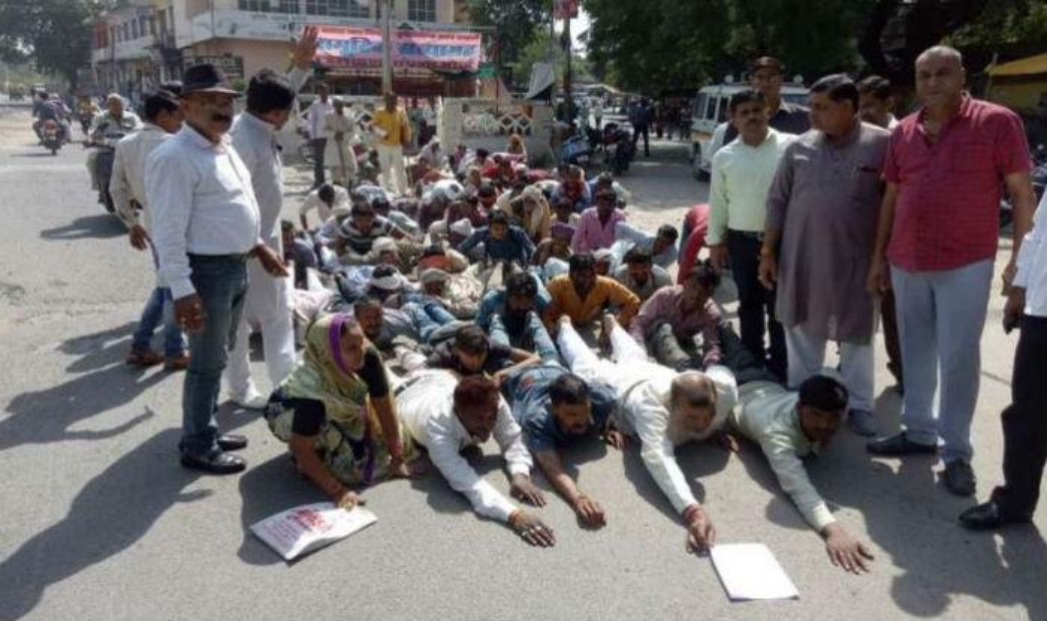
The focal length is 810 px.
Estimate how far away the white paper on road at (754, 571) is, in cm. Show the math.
Edge pixels: (710, 549), (799, 595)
True size ≈ 37.4 cm
Apparent size = √((799 - 710)² + (595 - 549)²) = 100 px
Depth = focal length × true size / apparent size = 810 × 37.4 / 100 = 302.9 cm
